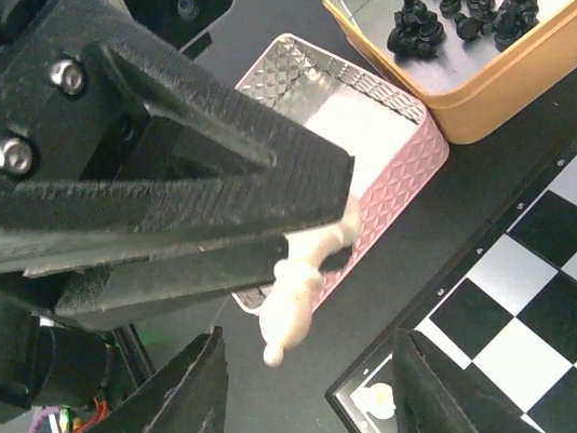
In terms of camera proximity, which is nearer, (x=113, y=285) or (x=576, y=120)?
(x=113, y=285)

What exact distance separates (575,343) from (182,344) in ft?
0.92

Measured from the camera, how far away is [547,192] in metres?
0.22

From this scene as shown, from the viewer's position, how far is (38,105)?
8.5cm

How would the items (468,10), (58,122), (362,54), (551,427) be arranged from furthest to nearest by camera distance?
(362,54), (468,10), (551,427), (58,122)

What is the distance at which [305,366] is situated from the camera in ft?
0.94

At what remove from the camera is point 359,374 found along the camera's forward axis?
0.25m

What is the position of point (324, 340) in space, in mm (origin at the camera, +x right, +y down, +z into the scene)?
(24, 83, 284)

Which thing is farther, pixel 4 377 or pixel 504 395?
pixel 4 377

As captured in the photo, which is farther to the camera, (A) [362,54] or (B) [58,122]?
(A) [362,54]

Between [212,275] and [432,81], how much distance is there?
0.864 ft

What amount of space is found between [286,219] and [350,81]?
0.932 ft

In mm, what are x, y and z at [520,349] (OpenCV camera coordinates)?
(114, 66, 206)

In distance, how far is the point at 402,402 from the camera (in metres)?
0.09

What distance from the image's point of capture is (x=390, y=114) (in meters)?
0.32

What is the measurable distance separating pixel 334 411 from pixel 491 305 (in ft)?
0.38

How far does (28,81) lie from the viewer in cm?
8.5

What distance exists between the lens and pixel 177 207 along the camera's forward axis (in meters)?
0.08

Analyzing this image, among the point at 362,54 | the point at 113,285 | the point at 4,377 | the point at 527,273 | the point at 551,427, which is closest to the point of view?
the point at 113,285

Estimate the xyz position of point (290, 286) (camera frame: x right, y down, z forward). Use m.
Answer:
(0.000, 0.014, 0.082)

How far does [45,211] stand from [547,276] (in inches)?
8.76

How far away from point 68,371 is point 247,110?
1.089 feet

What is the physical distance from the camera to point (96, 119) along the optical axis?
97 millimetres
